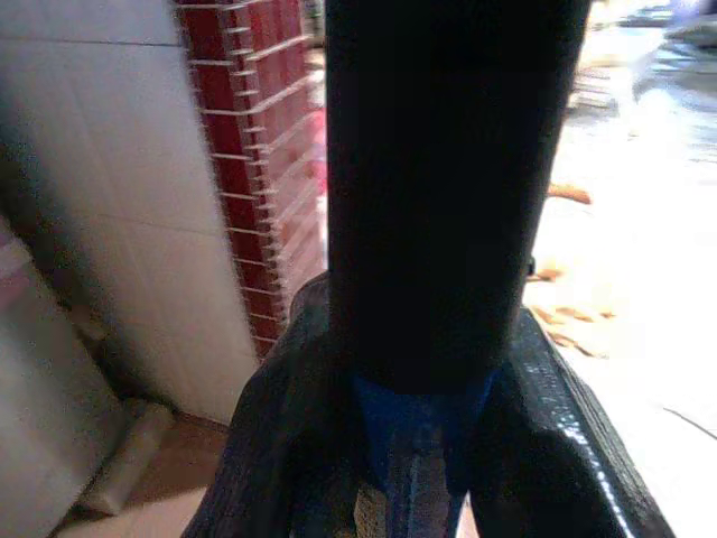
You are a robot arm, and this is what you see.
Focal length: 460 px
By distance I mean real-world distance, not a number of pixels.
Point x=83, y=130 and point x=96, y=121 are 1.2 inches apart.
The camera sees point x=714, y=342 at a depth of 41.4 inches.
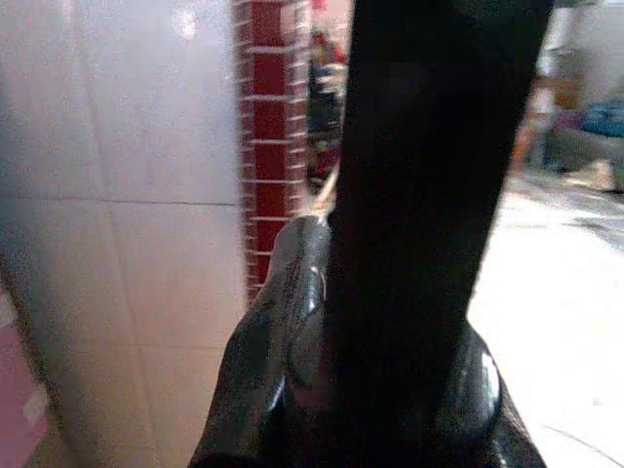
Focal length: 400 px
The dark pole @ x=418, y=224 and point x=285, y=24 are 16.5 inches apart.
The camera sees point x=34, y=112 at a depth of 18.4 inches.
